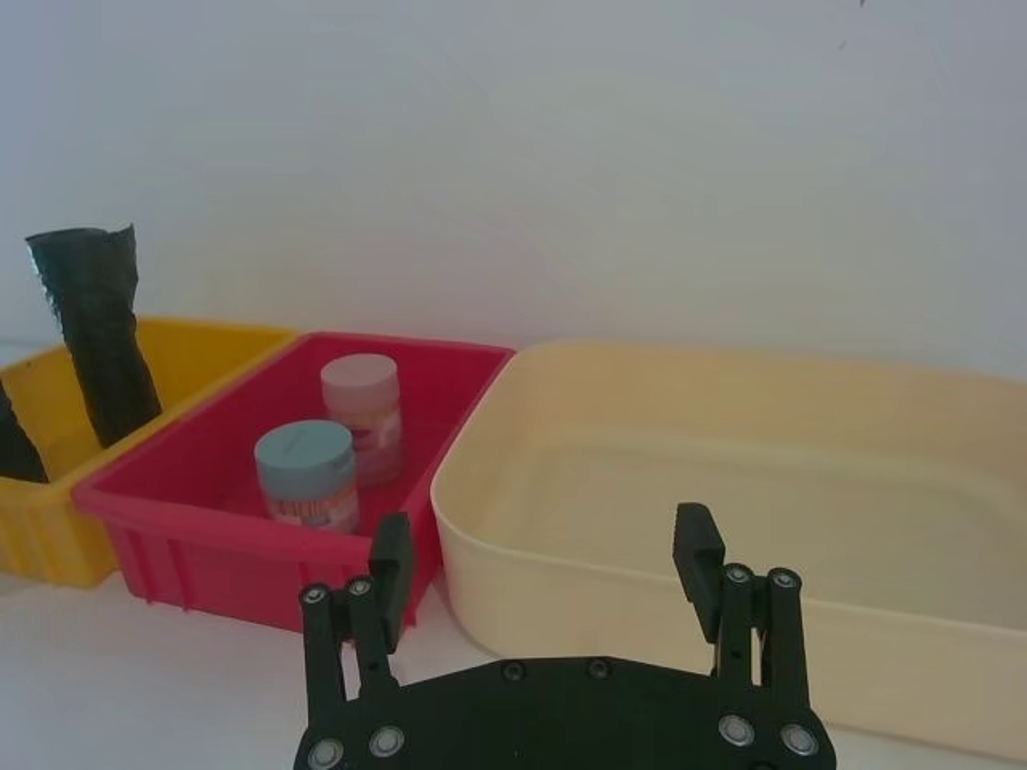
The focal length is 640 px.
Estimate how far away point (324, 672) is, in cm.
12.3
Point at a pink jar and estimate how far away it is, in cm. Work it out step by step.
Location: (358, 384)
Edges: (357, 354), (370, 485)
Size in the image = √((370 − 357)² + (485 − 354)²) = 132 px
Real size ≈ 8.9 cm
Distance from the camera = focal length × real size / size in the image = 640 × 8.9 / 132 = 43.2 cm
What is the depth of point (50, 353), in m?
0.475
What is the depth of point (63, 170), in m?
0.581
